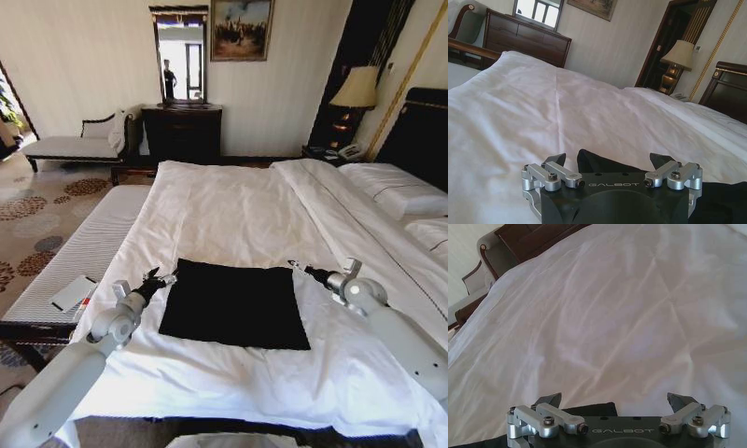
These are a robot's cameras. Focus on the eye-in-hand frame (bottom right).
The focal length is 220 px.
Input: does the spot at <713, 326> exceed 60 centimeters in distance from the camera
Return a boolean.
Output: false
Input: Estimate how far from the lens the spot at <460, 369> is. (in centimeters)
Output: approx. 61.0 centimeters
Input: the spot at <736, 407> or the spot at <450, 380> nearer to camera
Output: the spot at <736, 407>
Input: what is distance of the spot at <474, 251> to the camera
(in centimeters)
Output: approx. 332.7 centimeters
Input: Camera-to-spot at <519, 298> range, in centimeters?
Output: approx. 84.0 centimeters
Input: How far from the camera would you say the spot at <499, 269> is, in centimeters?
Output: approx. 285.4 centimeters
